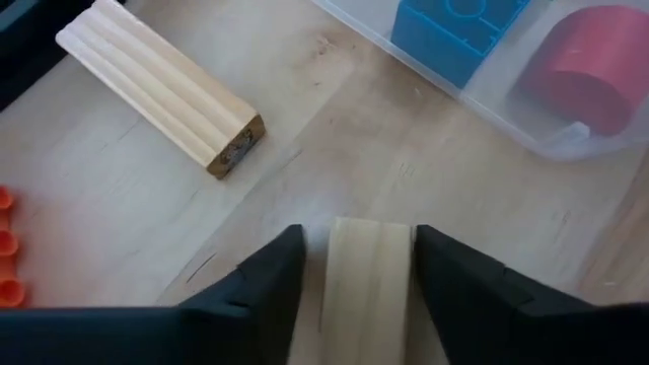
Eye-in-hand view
claw alignment to the long blue block at x=449, y=30 (centimetres; positive means right and down)	(2.8, -6.6)
claw alignment to the red block at x=602, y=33 (centimetres; use signs: + is right and down)	(8.1, -6.6)
end effector to the long blue block at x=449, y=30 axial (centimetres)	1.5
the red block at x=602, y=33 forward offset from the fingertips along the tool axis (centimetres)	2.2
